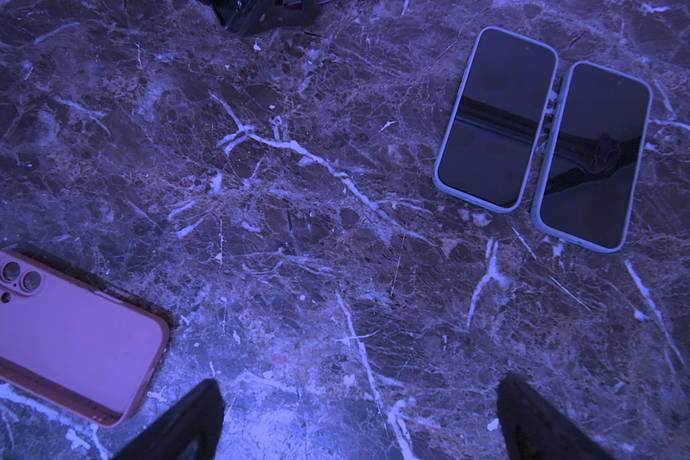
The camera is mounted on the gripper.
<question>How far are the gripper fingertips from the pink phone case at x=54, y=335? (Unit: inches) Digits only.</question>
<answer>10.3</answer>
